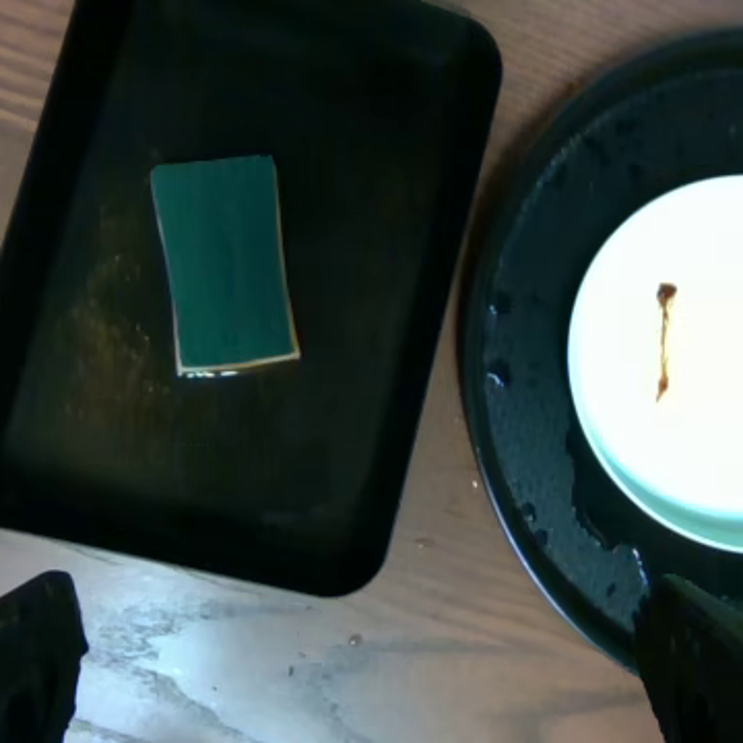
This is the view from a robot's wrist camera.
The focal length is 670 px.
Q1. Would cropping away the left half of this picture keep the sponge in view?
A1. no

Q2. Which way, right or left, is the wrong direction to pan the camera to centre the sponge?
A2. right

